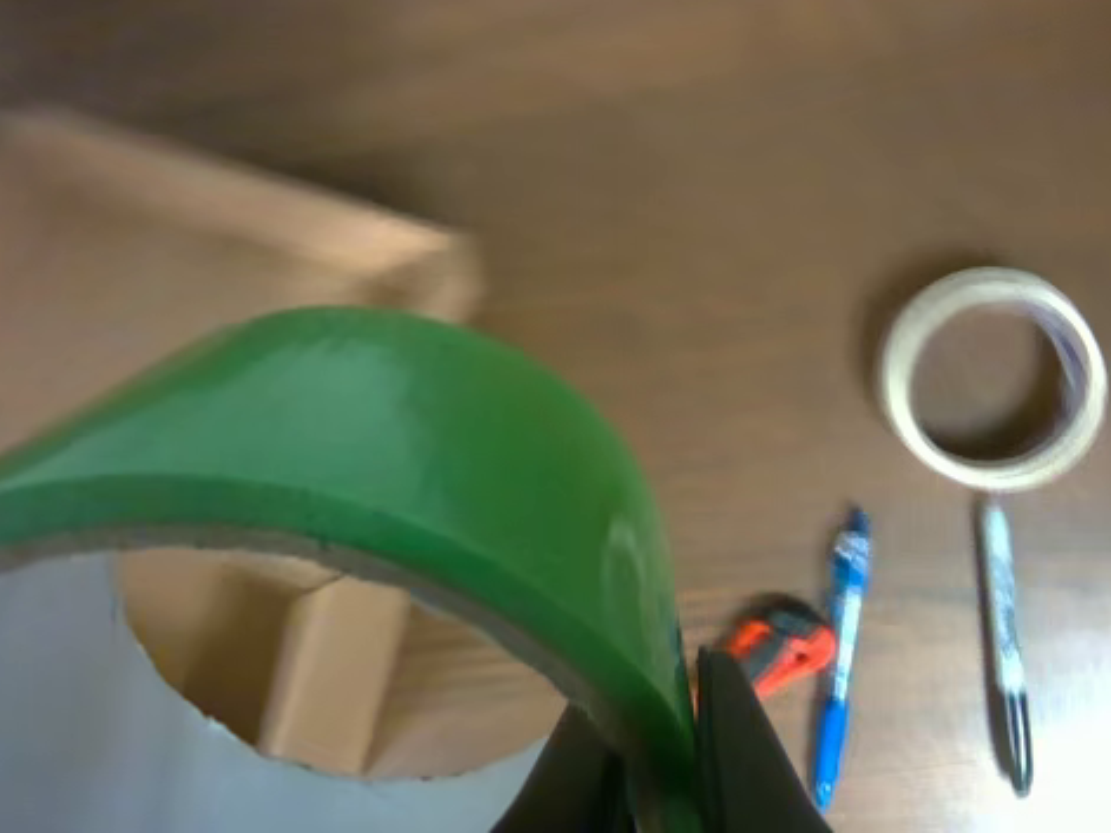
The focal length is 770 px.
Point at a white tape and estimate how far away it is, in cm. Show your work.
Position in the image: (982, 289)
Edge pixels: (915, 300), (1075, 460)
Span in pixels = √((1075 − 915)² + (460 − 300)²) = 226 px
True span ≈ 9.8 cm
Depth = focal length × true span / span in pixels = 770 × 9.8 / 226 = 33.4 cm
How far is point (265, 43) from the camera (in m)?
0.387
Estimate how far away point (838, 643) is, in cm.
36.6
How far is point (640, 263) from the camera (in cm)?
37.2
